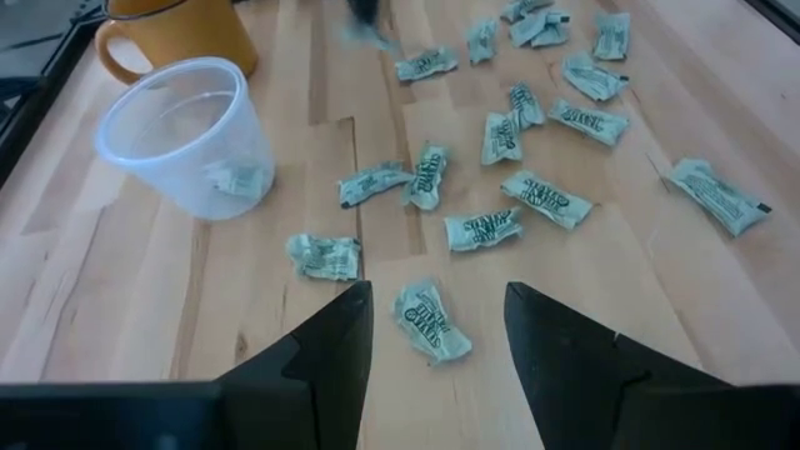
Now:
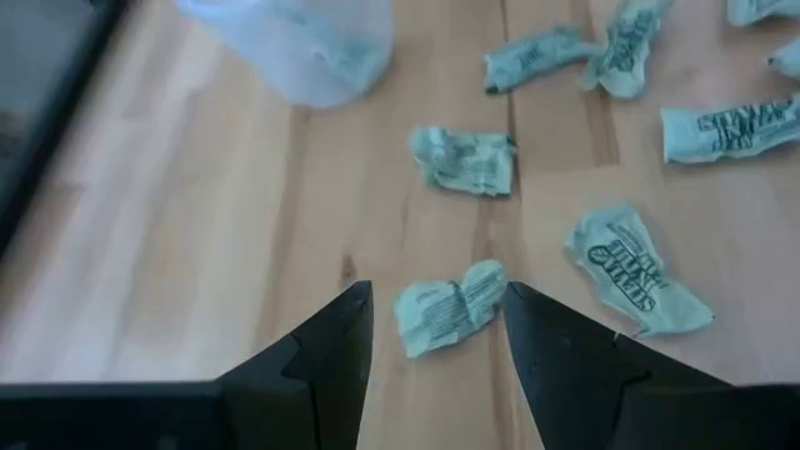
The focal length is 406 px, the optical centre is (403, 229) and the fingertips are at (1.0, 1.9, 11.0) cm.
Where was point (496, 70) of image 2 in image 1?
[347, 192]
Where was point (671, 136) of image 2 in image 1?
[451, 234]
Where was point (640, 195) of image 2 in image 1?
[437, 273]
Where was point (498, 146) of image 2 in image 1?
[347, 245]
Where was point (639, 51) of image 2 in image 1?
[435, 179]
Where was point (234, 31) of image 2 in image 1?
[151, 171]
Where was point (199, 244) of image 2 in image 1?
[109, 339]
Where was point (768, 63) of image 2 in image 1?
[500, 188]
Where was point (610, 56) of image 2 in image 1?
[417, 182]
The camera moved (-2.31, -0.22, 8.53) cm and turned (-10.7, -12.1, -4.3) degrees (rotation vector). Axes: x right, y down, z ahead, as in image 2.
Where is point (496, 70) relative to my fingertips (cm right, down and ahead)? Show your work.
Same point in image 1: (347, 192)
Lens distortion: small
Without the rotation = (347, 192) rotated by (10.7, 12.1, 4.3) degrees = (439, 113)
Shift in x = 439 − 496 = -57 px
Pixels from centre = 439 − 403 = 36 px
Depth = (focal length × move right − pixels from centre × move ahead) / shift = (406 × (-2.31) − 36 × 8.53) / (-57) = (-937.86 − 307.08) / (-57) = -1244.94 / (-57) = 21.8 cm
Right of the camera = (x − centre x) × depth / focal length = (496 − 403) × 21.8 / 406 = 5.0 cm
Down from the camera = (y − centre y) × depth / focal length = (70 − 229) × 21.8 / 406 = -8.5 cm
From the fingertips = (right, down, depth) − fingertips = (5.0, -8.5, 21.8) − (1.0, 1.9, 11.0) = (4.0, -10.4, 10.8) cm
Between the fingers? no
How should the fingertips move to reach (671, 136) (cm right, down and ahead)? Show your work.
Same point in image 1: (451, 234)
Lens distortion: small
Without the rotation = (451, 234) rotated by (10.7, 12.1, 4.3) degrees = (546, 163)
Shift in x = 546 − 671 = -125 px
Pixels from centre = 546 − 403 = 143 px
Depth = (focal length × move right − pixels from centre × move ahead) / shift = (406 × (-2.31) − 143 × 8.53) / (-125) = (-937.86 − 1219.79) / (-125) = -2157.65 / (-125) = 17.3 cm
Right of the camera ≈ 11.6 cm
Down from the camera ≈ -4.0 cm
From the fingertips = (right, down, depth) − fingertips = (11.6, -4.0, 17.3) − (1.0, 1.9, 11.0) = (10.6, -5.9, 6.3) cm
Between the fingers? no
